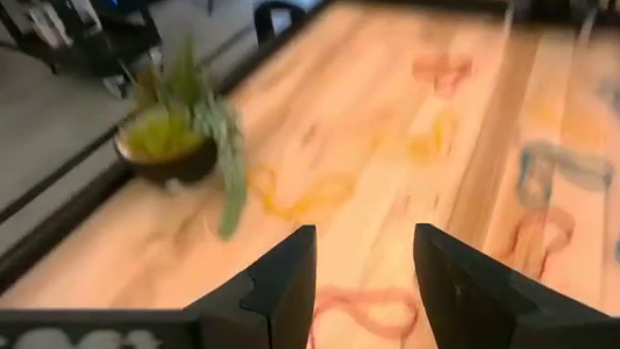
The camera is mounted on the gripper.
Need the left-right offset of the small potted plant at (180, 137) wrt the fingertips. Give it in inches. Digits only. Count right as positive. -6
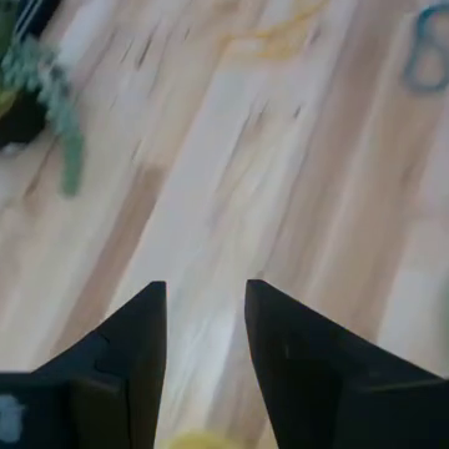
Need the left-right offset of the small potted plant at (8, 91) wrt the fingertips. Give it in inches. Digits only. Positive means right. -6
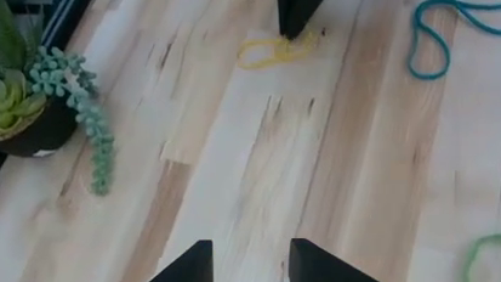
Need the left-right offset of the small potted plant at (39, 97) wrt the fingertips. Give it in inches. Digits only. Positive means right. -7
